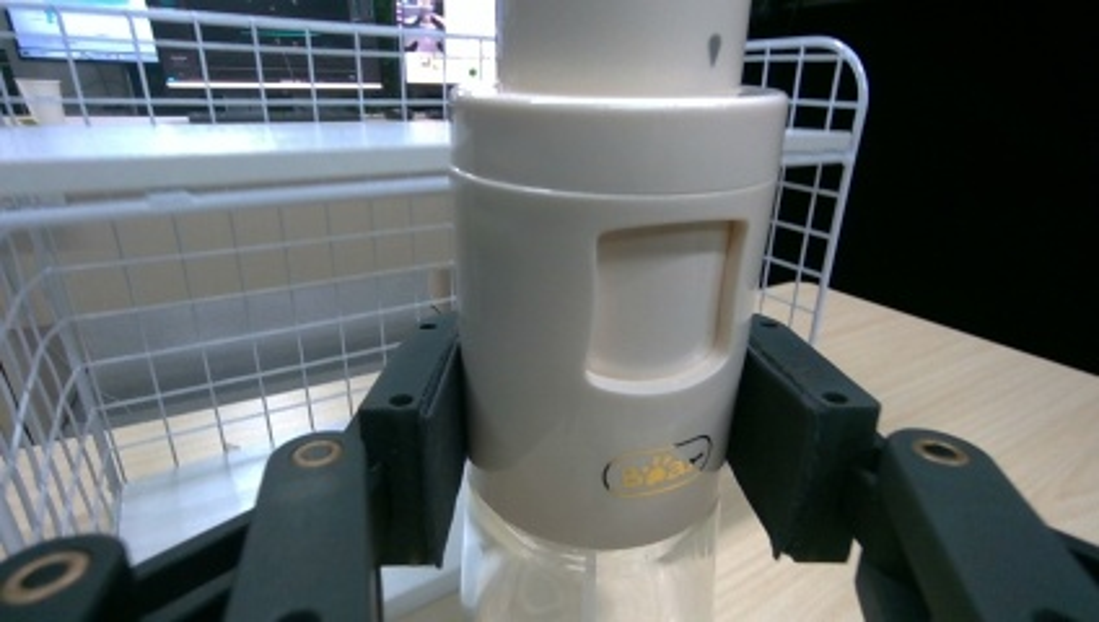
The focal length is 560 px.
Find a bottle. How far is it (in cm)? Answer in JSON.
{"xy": [615, 146], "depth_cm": 6.0}
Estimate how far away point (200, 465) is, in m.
0.33
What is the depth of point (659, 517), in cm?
7.7
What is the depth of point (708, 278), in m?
0.07
